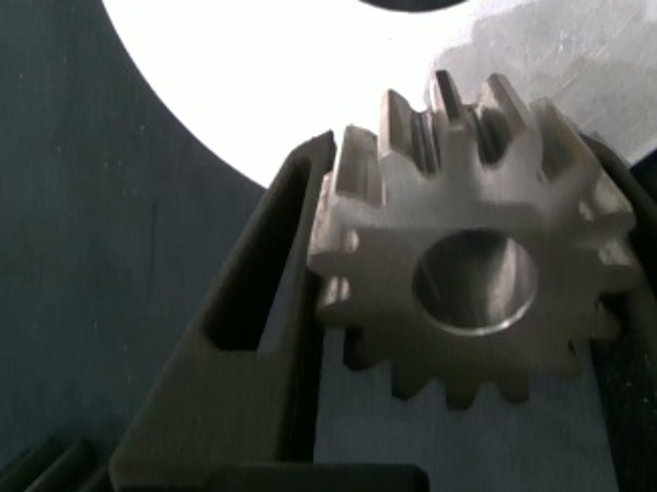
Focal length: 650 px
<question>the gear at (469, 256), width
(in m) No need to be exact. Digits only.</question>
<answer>0.04</answer>
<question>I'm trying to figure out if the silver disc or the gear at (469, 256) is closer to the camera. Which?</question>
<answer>gear</answer>
